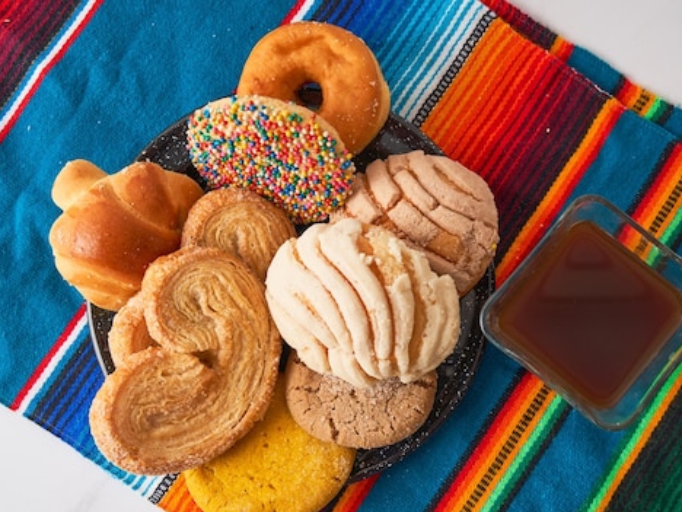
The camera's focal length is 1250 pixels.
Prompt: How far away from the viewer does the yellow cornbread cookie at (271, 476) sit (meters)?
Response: 0.785 meters.

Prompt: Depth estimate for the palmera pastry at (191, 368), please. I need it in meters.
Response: 0.747 meters.

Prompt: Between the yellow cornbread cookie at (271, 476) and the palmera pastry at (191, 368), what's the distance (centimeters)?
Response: 9.0 centimeters.

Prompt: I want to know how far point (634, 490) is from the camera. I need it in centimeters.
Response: 84.4 centimeters.

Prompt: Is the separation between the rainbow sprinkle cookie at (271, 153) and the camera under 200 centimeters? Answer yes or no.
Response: Yes.

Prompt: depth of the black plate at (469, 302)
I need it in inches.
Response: 31.6 inches.

